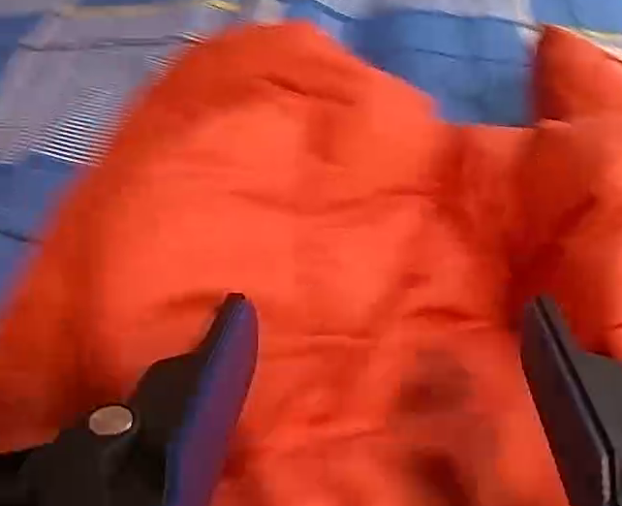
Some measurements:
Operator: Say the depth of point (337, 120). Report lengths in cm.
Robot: approximately 17.3 centimeters
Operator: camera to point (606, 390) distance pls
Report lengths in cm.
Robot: approximately 8.1 centimeters
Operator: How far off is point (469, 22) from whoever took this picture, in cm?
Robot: approximately 34.7 centimeters
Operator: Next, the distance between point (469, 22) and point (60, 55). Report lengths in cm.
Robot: approximately 26.5 centimeters
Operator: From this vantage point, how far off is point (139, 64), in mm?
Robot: approximately 331 millimeters
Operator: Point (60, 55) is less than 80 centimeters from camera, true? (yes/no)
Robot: yes
